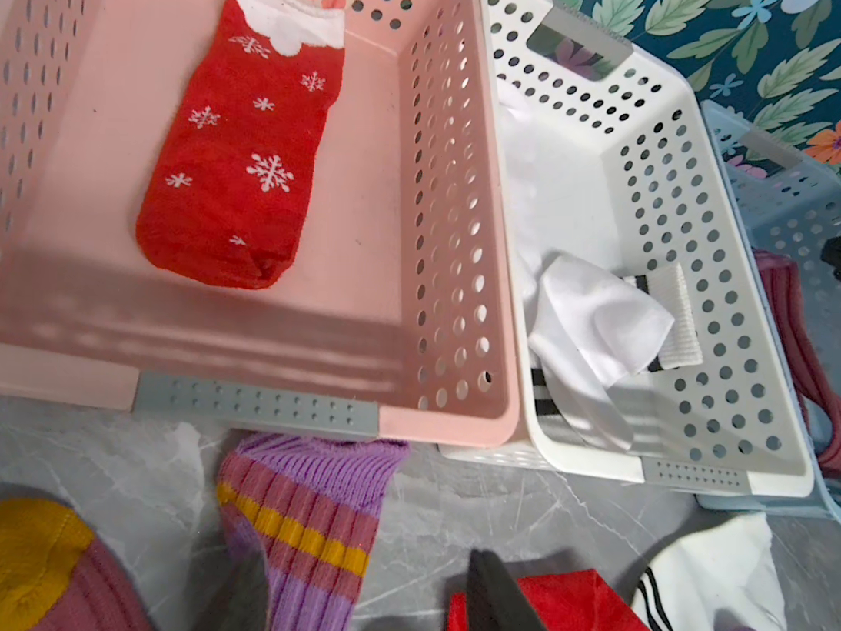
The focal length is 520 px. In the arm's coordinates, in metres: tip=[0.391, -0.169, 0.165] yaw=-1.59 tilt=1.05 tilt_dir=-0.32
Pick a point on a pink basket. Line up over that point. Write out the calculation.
Pink basket: at (64, 222)
Spot straight below the gripper: (210, 588)
Error right in the image ~ -0.088 m
Error up in the image ~ 0.136 m
Image right, in the arm's axes = (cos(yaw), sin(yaw)) = (cos(-1.59), sin(-1.59)) = (-0.019, -1.000)
Image up, in the arm's axes = (-sin(yaw), cos(yaw)) = (1.000, -0.019)
Move = error right * image right + error up * image up = -0.088 * (-0.019, -1.000) + 0.136 * (1.000, -0.019) = (0.138, 0.085) m
New position = tip + move = (0.391, -0.169) + (0.138, 0.085) = (0.529, -0.084) m
Length of the move = sqrt(0.138**2 + 0.085**2) = 0.162 m
Lined up before moving (within 0.02 m)? 0.162 >= 0.02, so no
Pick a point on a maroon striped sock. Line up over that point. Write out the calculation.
Maroon striped sock: at (303, 542)
Spot straight below the gripper: (210, 588)
Error right in the image ~ 0.036 m
Error up in the image ~ 0.017 m
Image right, in the arm's axes = (cos(yaw), sin(yaw)) = (cos(-1.59), sin(-1.59)) = (-0.019, -1.000)
Image up, in the arm's axes = (-sin(yaw), cos(yaw)) = (1.000, -0.019)
Move = error right * image right + error up * image up = 0.036 * (-0.019, -1.000) + 0.017 * (1.000, -0.019) = (0.016, -0.036) m
New position = tip + move = (0.391, -0.169) + (0.016, -0.036) = (0.407, -0.205) m
Length of the move = sqrt(0.016**2 + (-0.036)**2) = 0.039 m
Lined up before moving (within 0.02 m)? 0.039 >= 0.02, so no
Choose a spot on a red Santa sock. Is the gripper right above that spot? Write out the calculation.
Red Santa sock: at (245, 157)
Spot straight below the gripper: (210, 588)
Error right in the image ~ -0.016 m (measured in the arm's xy plane; from this camera angle, the point appears right of the landing spot)
Error up in the image ~ 0.190 m
Image right, in the arm's axes = (cos(yaw), sin(yaw)) = (cos(-1.59), sin(-1.59)) = (-0.019, -1.000)
Image up, in the arm's axes = (-sin(yaw), cos(yaw)) = (1.000, -0.019)
Move = error right * image right + error up * image up = -0.016 * (-0.019, -1.000) + 0.190 * (1.000, -0.019) = (0.190, 0.012) m
New position = tip + move = (0.391, -0.169) + (0.190, 0.012) = (0.581, -0.157) m
Length of the move = sqrt(0.190**2 + 0.012**2) = 0.190 m
Lined up (within 0.02 m)? 0.190 >= 0.02, so no
